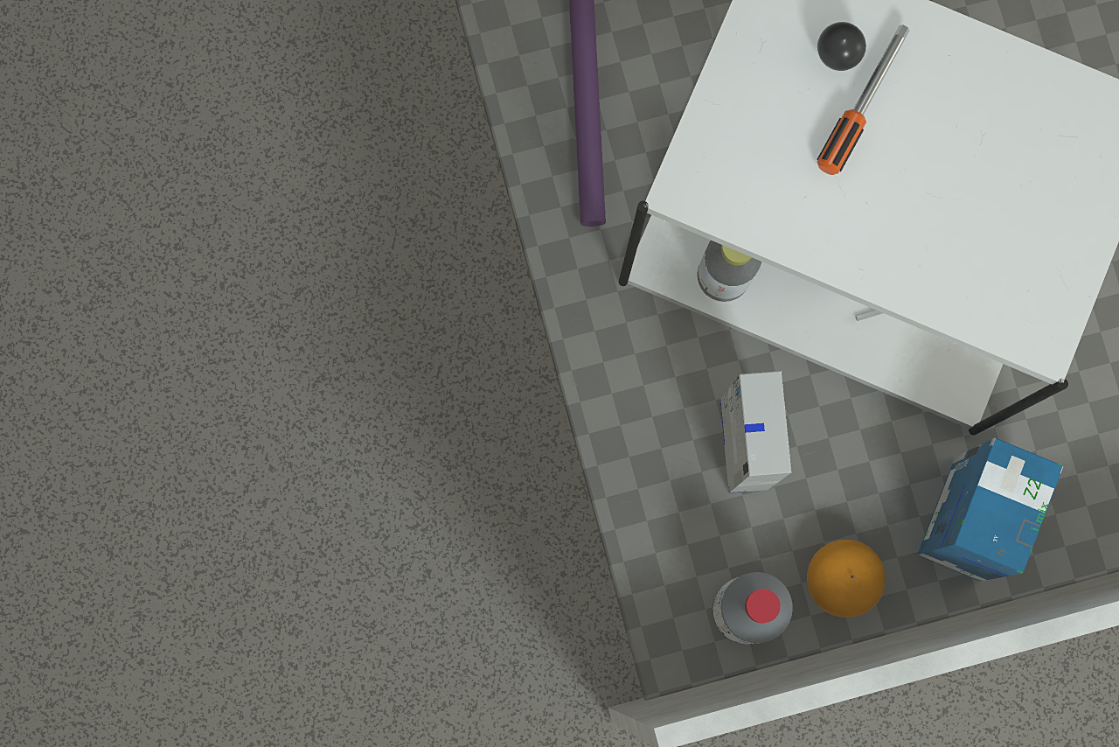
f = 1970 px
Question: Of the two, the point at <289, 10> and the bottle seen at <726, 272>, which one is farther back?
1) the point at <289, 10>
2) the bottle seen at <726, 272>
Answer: 1)

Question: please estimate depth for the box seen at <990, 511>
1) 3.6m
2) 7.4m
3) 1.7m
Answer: 3)

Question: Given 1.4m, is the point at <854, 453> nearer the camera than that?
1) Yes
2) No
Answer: 2)

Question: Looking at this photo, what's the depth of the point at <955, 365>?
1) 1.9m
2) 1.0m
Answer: 1)

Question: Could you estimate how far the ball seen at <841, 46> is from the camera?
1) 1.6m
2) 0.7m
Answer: 1)

